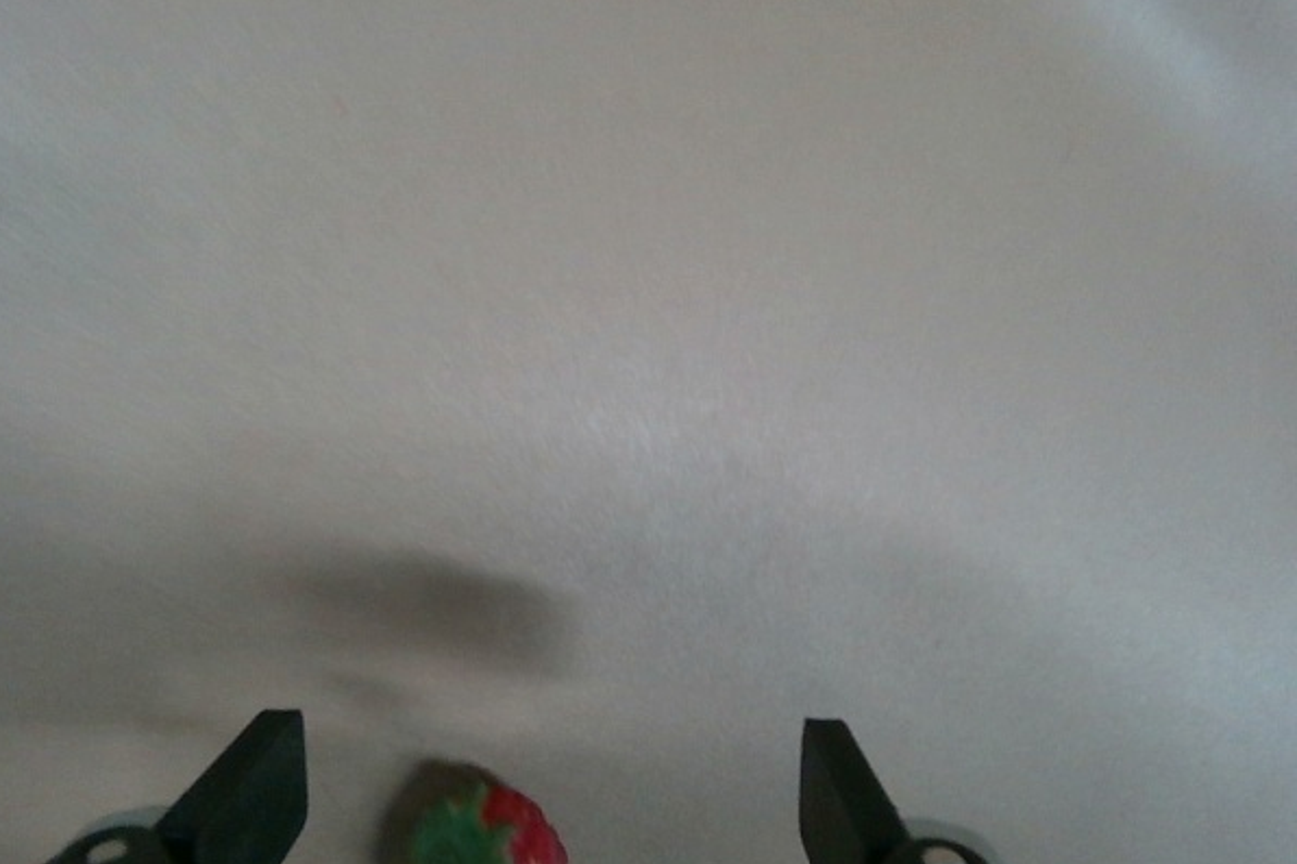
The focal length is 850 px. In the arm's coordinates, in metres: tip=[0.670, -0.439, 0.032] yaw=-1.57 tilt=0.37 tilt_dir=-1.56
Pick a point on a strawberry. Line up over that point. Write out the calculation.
Strawberry: pixel (486, 852)
Where the gripper would land: (514, 709)
Gap right in the image ≈ -0.011 m
Gap up in the image ≈ -0.024 m
Image right, in the arm's axes = (cos(yaw), sin(yaw)) = (cos(-1.57), sin(-1.57)) = (0.001, -1.000)
Image up, in the arm's axes = (-sin(yaw), cos(yaw)) = (1.000, 0.001)
Move = gap right × image right + gap up × image up = -0.011 × (0.001, -1.000) + (-0.024) × (1.000, 0.001) = (-0.024, 0.011) m
Goal = tip + move = (0.670, -0.439) + (-0.024, 0.011) = (0.646, -0.428) m
Length of the move = √((-0.024)² + 0.011²) = 0.026 m
Already lined up (within 0.02 m)? 0.026 ≥ 0.02, so no
